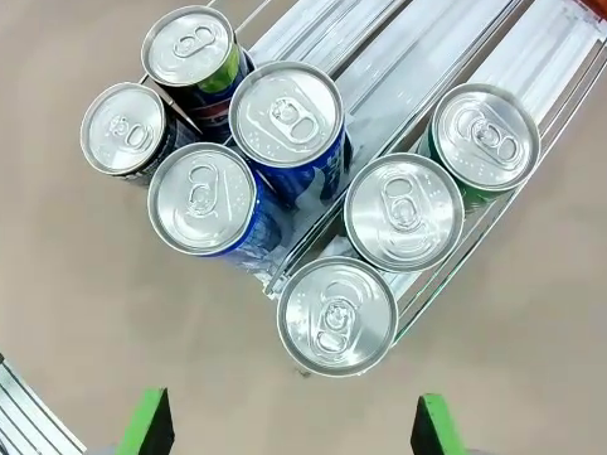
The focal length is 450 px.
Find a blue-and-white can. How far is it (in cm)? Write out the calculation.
Location: (287, 112)
Edge pixels: (232, 134), (344, 134)
Size in pixels = 344 - 232 = 112 px
Physical size: about 5.0 cm
Depth = focal length * physical size / size in pixels = 450 * 5.0 / 112 = 20.1 cm
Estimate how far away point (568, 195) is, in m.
0.305
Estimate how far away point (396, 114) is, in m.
0.318
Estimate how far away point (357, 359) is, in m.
0.190
